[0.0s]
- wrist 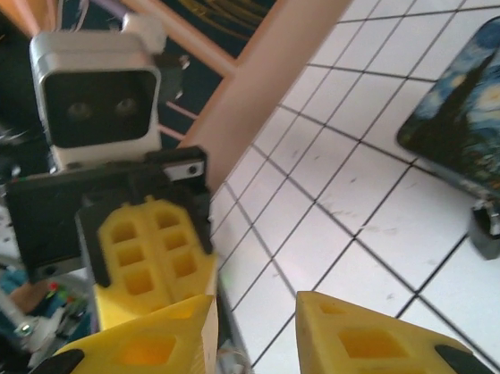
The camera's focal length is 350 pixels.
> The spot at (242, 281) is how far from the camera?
52.8 cm.
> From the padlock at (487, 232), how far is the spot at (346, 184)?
20.3 cm.
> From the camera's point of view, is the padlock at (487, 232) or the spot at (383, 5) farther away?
The spot at (383, 5).
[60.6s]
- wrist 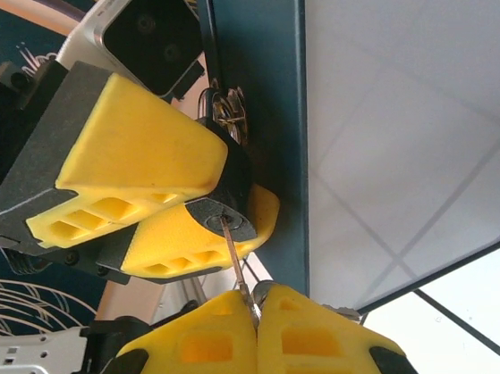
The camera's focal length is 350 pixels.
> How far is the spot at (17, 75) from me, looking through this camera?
12.6 cm.
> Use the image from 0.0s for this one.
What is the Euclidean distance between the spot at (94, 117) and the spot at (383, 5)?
60.3 cm.
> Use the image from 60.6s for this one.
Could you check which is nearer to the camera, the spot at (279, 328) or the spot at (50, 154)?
The spot at (279, 328).
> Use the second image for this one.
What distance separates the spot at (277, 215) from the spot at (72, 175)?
6.3 cm.
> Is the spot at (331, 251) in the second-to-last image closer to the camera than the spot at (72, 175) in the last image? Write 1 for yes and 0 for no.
0
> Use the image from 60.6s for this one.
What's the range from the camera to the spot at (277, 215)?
11.8 cm.
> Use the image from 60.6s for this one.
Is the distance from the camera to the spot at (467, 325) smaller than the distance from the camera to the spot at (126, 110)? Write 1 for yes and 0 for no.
0
